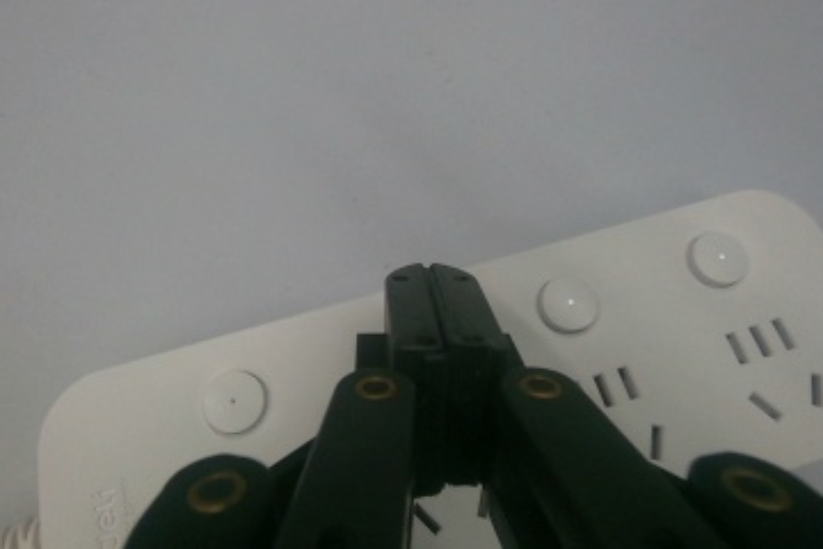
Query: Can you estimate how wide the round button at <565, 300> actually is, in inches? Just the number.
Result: 0.6
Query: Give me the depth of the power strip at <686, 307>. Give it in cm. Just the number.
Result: 12.4
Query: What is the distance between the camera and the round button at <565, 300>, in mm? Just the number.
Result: 123
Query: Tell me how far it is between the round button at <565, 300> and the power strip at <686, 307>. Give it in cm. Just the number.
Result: 3.1
